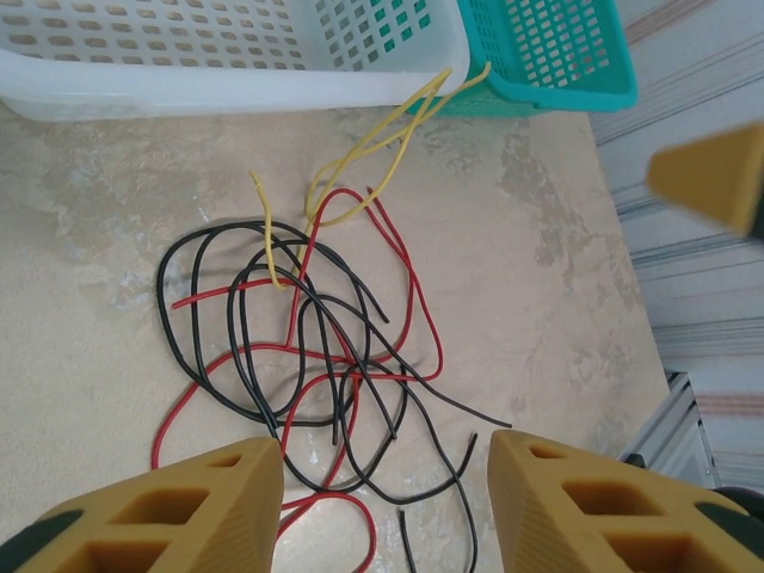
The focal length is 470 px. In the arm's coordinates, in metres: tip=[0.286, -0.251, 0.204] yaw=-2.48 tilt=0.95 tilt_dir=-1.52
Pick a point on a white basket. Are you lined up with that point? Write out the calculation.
White basket: at (336, 35)
Spot straight below the gripper: (150, 427)
Error right in the picture ≈ 0.076 m
Error up in the picture ≈ 0.262 m
Picture right, in the arm's axes = (cos(yaw), sin(yaw)) = (cos(-2.48), sin(-2.48)) = (-0.789, -0.614)
Picture up, in the arm's axes = (-sin(yaw), cos(yaw)) = (0.614, -0.789)
Move = error right × picture right + error up × picture up = 0.076 × (-0.789, -0.614) + 0.262 × (0.614, -0.789) = (0.101, -0.253) m
New position = tip + move = (0.286, -0.251) + (0.101, -0.253) = (0.387, -0.504) m
Length of the move = √(0.101² + (-0.253)²) = 0.272 m
Lined up (within 0.02 m)? 0.272 ≥ 0.02, so no
